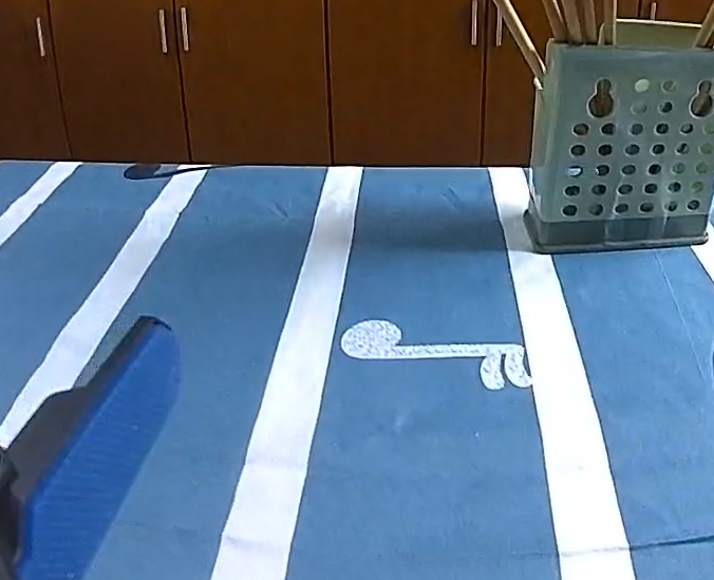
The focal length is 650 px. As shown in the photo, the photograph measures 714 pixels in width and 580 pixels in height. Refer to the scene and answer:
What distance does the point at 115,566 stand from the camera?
0.234 m

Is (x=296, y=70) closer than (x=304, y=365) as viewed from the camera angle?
No

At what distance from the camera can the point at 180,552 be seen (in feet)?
0.795

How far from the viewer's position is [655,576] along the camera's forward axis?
216 millimetres

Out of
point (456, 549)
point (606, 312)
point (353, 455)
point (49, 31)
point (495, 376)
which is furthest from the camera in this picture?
point (49, 31)

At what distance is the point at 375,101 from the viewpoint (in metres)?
1.512

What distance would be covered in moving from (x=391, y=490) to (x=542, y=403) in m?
0.088

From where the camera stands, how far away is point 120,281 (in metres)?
0.402

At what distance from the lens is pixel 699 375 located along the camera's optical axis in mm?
304

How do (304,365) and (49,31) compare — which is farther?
(49,31)

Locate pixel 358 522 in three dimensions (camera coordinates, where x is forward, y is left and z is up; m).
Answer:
(0.255, 0.002, -0.096)

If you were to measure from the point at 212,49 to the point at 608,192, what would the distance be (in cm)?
129.9

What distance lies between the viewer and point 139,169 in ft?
1.770

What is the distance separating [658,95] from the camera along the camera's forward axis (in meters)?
0.343

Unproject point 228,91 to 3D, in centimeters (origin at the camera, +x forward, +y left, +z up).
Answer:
(152.8, 32.5, 47.5)

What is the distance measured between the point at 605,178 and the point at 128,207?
34.9cm

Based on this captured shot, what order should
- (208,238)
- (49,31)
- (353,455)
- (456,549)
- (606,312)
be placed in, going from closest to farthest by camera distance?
(456,549), (353,455), (606,312), (208,238), (49,31)

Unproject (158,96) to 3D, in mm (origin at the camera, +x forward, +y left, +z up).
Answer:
(1549, 515, 467)

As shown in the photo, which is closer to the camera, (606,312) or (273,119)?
(606,312)

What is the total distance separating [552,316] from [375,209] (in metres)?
0.167

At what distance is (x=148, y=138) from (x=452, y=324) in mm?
1456

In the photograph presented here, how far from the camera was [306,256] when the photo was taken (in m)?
0.423

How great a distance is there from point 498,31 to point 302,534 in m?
1.367
